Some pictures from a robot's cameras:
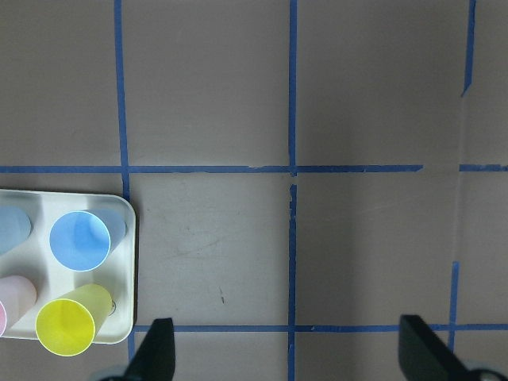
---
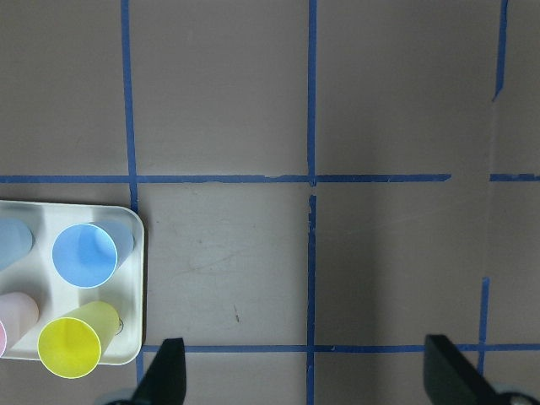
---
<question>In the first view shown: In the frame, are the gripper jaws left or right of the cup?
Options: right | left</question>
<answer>right</answer>
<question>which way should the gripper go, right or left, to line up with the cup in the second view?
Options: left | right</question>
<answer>left</answer>
